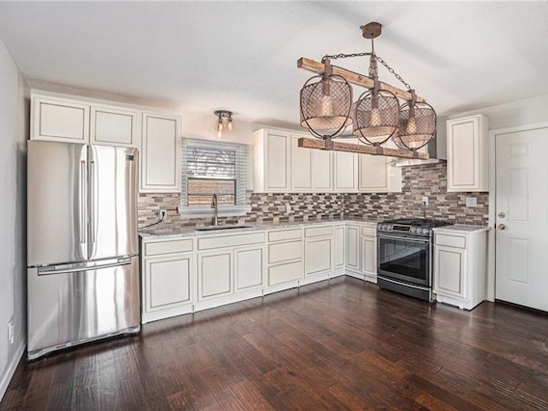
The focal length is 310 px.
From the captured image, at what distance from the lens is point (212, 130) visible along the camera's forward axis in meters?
4.20

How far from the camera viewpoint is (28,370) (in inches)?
94.2

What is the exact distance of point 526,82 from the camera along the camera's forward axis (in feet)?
9.76

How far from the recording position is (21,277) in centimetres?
266

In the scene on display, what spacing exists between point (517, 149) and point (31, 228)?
494cm

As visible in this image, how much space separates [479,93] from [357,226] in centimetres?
231

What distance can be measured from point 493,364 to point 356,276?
8.19ft

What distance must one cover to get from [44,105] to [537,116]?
5.02 m

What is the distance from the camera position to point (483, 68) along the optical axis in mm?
2646

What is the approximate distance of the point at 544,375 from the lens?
2.19 m

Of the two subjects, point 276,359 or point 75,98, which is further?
point 75,98

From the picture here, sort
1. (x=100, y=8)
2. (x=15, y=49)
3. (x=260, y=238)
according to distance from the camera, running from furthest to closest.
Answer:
(x=260, y=238) → (x=15, y=49) → (x=100, y=8)

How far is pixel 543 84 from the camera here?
9.90ft

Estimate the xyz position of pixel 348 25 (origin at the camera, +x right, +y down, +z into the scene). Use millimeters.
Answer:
(482, -1157, 2002)

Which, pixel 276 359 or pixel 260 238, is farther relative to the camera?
pixel 260 238

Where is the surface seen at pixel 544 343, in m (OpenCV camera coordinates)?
(2.36, 1.21, 2.68)

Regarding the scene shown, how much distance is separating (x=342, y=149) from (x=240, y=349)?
6.07ft

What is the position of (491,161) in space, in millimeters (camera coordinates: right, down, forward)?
(2649, -534, 3749)

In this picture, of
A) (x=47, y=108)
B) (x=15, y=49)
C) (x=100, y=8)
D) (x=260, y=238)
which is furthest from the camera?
(x=260, y=238)

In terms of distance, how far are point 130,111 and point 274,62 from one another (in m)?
1.64

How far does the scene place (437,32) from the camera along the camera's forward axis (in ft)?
6.79

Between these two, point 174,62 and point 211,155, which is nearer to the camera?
point 174,62

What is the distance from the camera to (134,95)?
344cm
